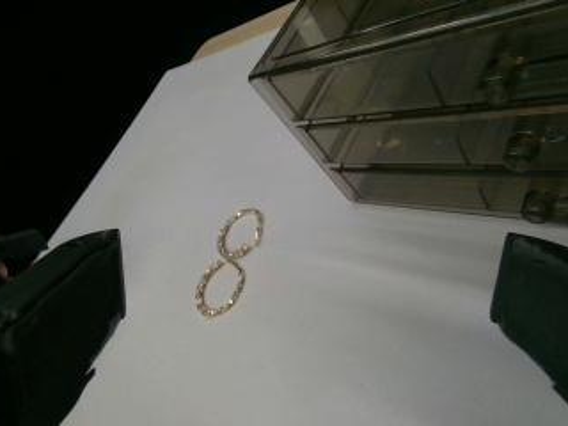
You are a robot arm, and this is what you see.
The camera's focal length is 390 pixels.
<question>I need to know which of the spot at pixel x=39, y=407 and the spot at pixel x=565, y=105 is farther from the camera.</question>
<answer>the spot at pixel x=565, y=105</answer>
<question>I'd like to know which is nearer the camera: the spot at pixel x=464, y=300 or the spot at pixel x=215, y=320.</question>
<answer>the spot at pixel x=464, y=300</answer>
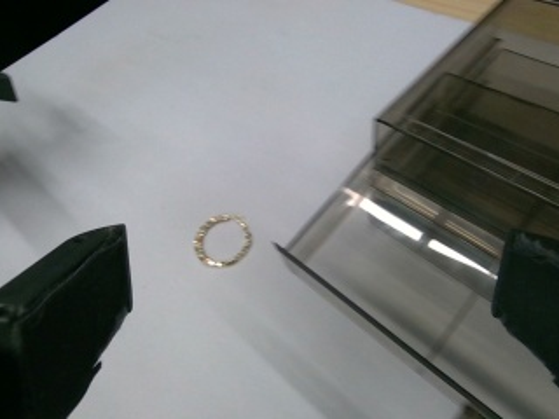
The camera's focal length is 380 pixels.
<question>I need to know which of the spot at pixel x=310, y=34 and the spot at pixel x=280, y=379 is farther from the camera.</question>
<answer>the spot at pixel x=310, y=34</answer>
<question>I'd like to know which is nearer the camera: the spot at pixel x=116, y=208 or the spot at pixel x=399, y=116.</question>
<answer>the spot at pixel x=399, y=116</answer>
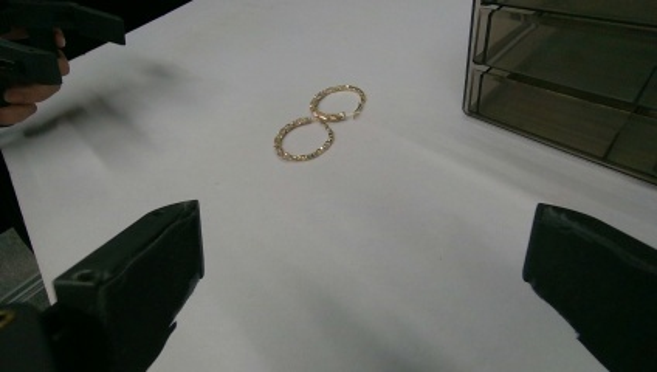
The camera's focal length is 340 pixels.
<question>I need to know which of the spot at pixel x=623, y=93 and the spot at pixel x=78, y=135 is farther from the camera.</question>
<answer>the spot at pixel x=78, y=135</answer>
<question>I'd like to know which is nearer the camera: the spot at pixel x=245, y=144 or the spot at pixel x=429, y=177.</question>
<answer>the spot at pixel x=429, y=177</answer>
